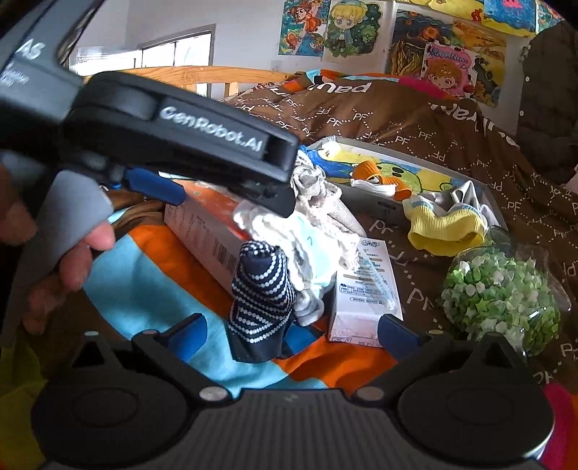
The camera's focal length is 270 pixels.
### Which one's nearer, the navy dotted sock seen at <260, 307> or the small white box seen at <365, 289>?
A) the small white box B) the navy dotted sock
B

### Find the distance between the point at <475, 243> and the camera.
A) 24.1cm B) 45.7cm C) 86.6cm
A

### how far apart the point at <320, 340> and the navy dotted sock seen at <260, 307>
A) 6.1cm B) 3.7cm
A

